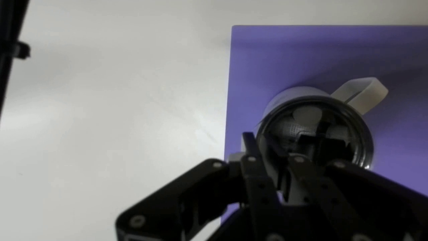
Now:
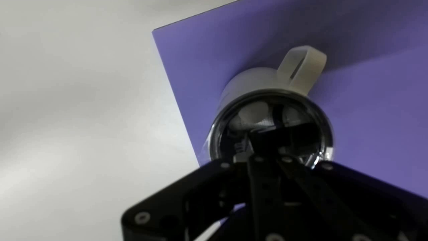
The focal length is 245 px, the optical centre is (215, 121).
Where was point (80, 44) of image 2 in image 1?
[168, 17]
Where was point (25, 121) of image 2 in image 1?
[92, 65]
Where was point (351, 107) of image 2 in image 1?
[385, 155]
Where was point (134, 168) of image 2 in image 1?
[165, 140]
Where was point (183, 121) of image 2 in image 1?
[226, 112]
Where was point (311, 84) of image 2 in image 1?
[366, 108]
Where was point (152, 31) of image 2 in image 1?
[232, 26]
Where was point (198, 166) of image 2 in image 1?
[222, 158]
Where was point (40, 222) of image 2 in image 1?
[61, 158]
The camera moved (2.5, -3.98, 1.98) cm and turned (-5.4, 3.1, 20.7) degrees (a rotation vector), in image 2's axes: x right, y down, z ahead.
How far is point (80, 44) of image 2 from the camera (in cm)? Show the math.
Match in image 1: (168, 17)
Lens distortion: small
Without the rotation = (168, 17) rotated by (5.4, -3.1, -20.7) degrees = (112, 15)
Parallax in x = 112 - 80 = 32 px
Pixels from centre = 112 - 215 = -103 px
Depth = (focal length × move right - pixels from centre × move ahead) / parallax = (245 × 2.5 - (-103) × 1.98) / 32 = (612.5 - (-203.94)) / 32 = 816.44 / 32 = 25.5 cm
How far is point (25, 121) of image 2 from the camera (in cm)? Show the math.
Match in image 1: (92, 65)
Lens distortion: small
Without the rotation = (92, 65) rotated by (5.4, -3.1, -20.7) degrees = (56, 91)
Parallax in x = 56 - 25 = 31 px
Pixels from centre = 56 - 215 = -159 px
Depth = (focal length × move right - pixels from centre × move ahead) / parallax = (245 × 2.5 - (-159) × 1.98) / 31 = (612.5 - (-314.82)) / 31 = 927.32 / 31 = 29.9 cm
